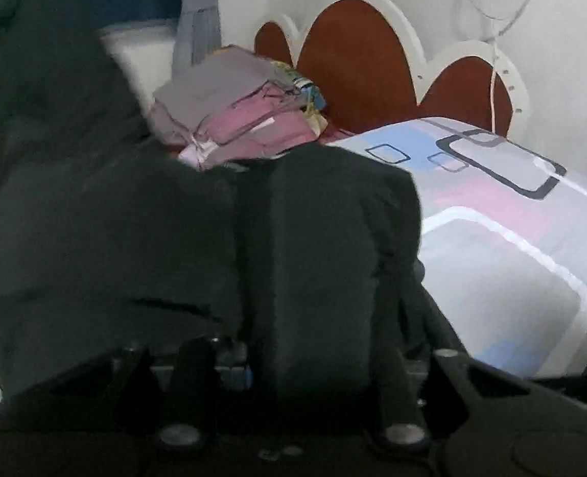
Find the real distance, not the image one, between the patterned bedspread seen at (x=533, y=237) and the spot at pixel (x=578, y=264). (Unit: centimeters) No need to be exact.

7 centimeters

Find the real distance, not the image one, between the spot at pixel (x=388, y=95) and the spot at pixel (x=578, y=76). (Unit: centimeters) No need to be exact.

63 centimeters

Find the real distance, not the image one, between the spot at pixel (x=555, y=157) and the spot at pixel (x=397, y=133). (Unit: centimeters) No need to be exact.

53 centimeters

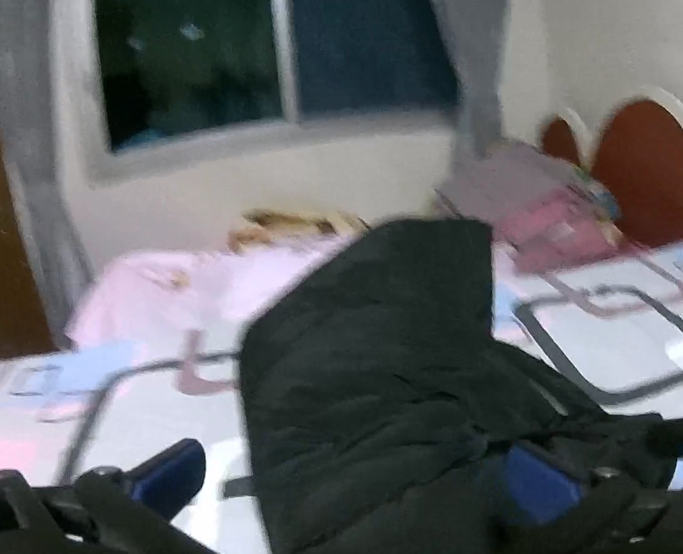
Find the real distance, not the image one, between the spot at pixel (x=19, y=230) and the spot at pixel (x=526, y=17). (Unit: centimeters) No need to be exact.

236 centimeters

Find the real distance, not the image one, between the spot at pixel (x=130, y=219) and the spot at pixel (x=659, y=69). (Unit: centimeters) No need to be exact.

208 centimeters

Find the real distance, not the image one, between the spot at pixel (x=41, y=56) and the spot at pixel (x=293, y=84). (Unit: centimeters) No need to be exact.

103 centimeters

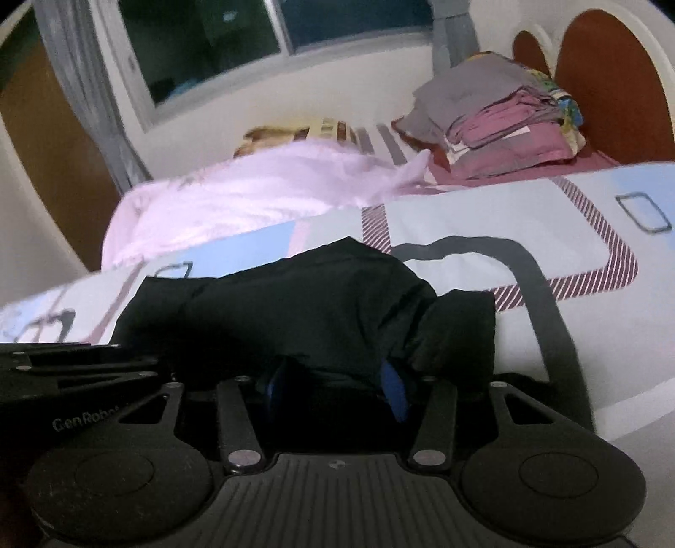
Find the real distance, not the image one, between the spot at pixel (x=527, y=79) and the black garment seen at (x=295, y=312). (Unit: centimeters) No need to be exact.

114 centimeters

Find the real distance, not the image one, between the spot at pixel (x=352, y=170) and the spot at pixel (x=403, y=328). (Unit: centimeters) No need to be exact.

46 centimeters

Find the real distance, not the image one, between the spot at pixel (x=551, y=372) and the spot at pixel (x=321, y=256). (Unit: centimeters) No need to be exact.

15 centimeters

